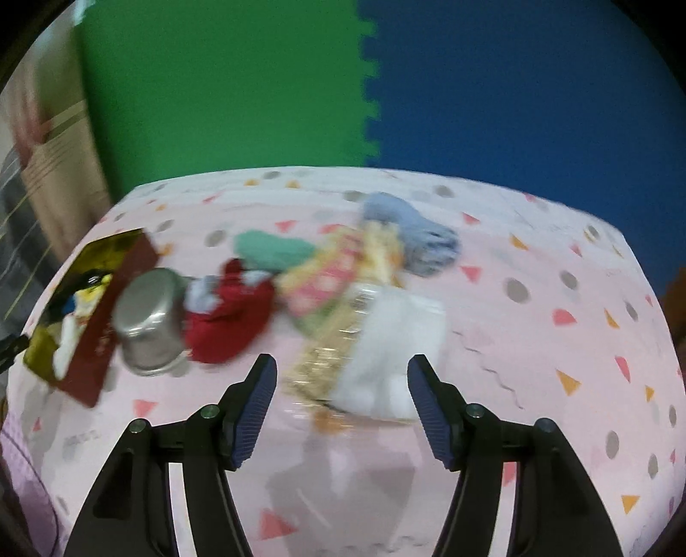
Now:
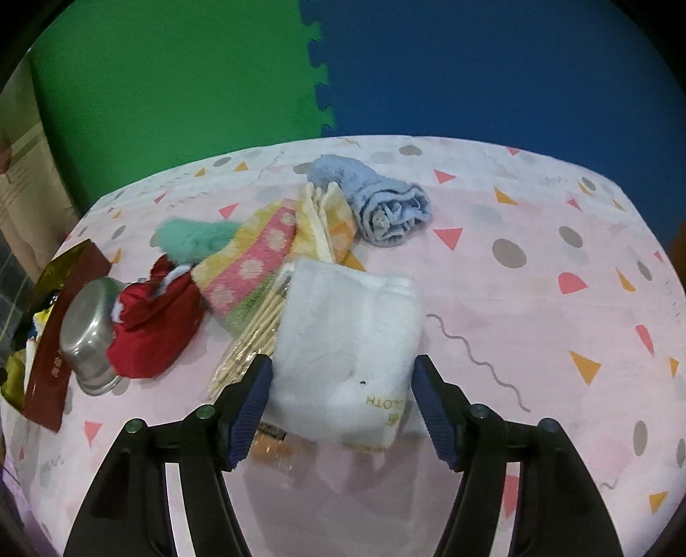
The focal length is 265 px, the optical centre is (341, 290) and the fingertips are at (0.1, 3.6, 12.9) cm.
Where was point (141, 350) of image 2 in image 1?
[218, 339]
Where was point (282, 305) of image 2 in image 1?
[355, 314]
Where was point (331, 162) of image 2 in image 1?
[385, 202]
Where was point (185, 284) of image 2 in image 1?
[266, 288]
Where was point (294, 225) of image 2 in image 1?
[359, 252]
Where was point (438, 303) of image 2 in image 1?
[461, 323]
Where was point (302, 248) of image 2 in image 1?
[368, 272]
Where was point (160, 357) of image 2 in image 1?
[231, 346]
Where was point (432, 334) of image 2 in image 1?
[454, 346]
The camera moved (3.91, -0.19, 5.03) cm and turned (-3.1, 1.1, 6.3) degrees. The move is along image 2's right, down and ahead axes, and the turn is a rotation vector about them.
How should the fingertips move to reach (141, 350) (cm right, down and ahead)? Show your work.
Same point in image 1: (218, 339)
Lens distortion: too large to triangulate
Depth ≈ 13.7 cm
Right of the camera ≈ -13.5 cm
Down from the camera ≈ 4.1 cm
From the fingertips = (right, down, depth) - fingertips = (-13.5, 4.1, 13.7) - (0.1, 3.6, 12.9) = (-13.6, 0.5, 0.8) cm
Between the fingers? no
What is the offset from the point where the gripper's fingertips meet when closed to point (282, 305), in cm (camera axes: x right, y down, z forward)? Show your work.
Same point in image 1: (355, 314)
Lens distortion: small
With the camera's turn undone = (355, 314) rotated by (3.1, -1.1, -6.3) degrees = (352, 298)
Disparity in x = 352 - 282 = 70 px
Pixels from centre = 352 - 341 = 11 px
Depth = (focal length * move right - pixels from centre * move ahead) / disparity = (265 * 3.91 - 11 * 5.03) / 70 = (1036.15 - 55.33) / 70 = 980.82 / 70 = 14.0 cm
Right of the camera = (x - centre x) * depth / focal length = (282 - 341) * 14.0 / 265 = -3.1 cm
Down from the camera = (y - centre y) * depth / focal length = (305 - 290) * 14.0 / 265 = 0.8 cm
From the fingertips = (right, down, depth) - fingertips = (-3.1, 0.8, 14.0) - (0.1, 3.6, 12.9) = (-3.2, -2.8, 1.1) cm
Between the fingers? no
